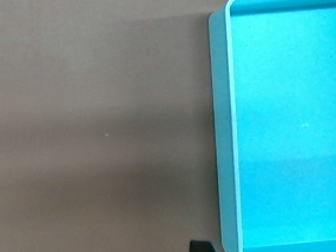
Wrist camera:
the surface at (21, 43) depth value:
20.8 inches
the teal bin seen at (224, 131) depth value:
20.8 inches
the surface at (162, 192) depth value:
23.1 inches
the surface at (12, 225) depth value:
22.1 inches
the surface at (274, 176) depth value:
23.8 inches
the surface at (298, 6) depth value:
22.1 inches
